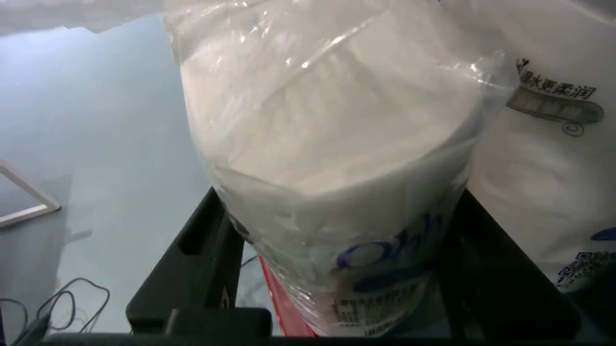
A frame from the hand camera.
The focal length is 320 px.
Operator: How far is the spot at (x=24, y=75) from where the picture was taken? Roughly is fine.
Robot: 1.9 metres
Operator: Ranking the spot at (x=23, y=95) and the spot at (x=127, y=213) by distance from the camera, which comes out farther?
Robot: the spot at (x=23, y=95)
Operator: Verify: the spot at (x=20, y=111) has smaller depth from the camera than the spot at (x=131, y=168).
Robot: nope
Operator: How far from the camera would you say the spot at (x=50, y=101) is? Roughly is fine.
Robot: 1.7 metres
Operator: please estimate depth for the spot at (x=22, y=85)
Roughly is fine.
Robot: 1.8 metres
